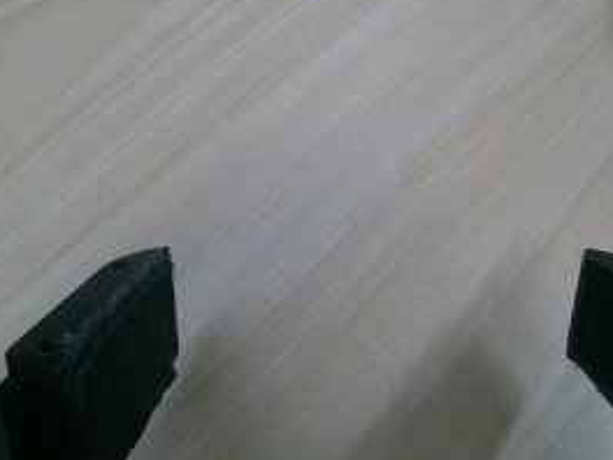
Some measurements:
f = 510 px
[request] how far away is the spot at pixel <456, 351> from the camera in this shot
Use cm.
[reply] 11.6 cm
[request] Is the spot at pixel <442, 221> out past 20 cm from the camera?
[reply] No
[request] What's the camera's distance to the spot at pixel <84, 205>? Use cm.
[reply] 13.0 cm
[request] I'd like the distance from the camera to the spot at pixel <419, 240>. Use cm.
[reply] 12.7 cm
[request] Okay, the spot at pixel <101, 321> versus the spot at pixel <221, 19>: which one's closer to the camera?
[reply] The spot at pixel <101, 321>
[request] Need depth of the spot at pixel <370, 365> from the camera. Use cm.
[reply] 11.4 cm
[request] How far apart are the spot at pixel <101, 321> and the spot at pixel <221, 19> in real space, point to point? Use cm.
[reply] 11.5 cm
